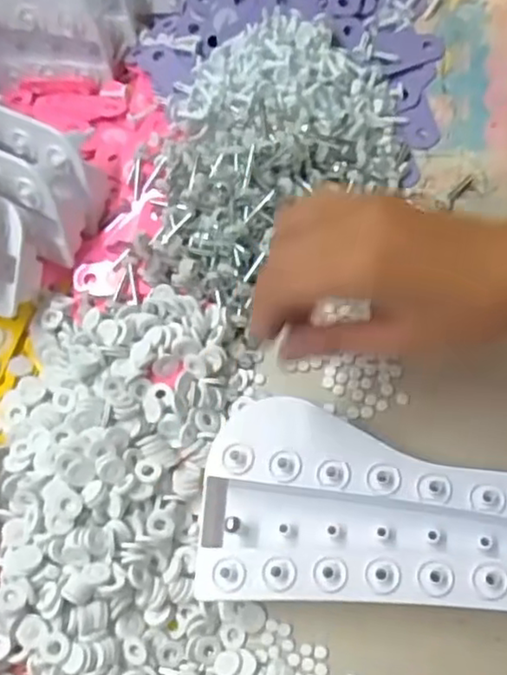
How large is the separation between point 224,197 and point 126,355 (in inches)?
4.61

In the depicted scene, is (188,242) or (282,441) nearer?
(282,441)

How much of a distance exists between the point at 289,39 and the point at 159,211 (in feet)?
0.490

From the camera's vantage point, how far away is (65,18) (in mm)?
500

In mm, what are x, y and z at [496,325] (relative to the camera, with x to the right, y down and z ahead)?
(116, -5, 313)

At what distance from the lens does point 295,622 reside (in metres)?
0.361

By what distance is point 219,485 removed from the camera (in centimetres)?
36.8

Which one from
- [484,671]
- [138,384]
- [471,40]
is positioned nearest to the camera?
[484,671]

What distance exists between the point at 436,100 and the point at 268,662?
400 millimetres

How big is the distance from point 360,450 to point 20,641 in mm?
215

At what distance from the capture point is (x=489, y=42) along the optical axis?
505 millimetres

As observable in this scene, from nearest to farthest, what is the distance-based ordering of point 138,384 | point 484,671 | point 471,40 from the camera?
point 484,671 → point 138,384 → point 471,40

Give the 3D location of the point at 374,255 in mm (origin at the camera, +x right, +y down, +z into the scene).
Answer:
(54, -36, 298)

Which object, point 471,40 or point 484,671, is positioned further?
point 471,40

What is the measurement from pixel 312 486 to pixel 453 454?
0.096 metres

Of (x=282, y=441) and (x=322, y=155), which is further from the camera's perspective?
(x=322, y=155)

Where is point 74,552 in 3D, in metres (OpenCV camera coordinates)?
(-0.100, 0.120, 0.356)

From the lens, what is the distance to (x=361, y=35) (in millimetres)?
512

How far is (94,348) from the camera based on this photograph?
41.1 centimetres

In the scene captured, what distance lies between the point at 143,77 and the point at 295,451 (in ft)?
1.042

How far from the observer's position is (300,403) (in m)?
0.380

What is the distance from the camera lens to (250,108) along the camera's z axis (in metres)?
0.460

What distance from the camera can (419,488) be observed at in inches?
13.61
